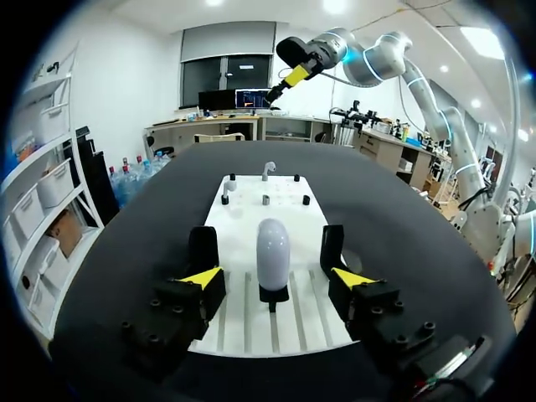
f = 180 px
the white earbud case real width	0.9 in
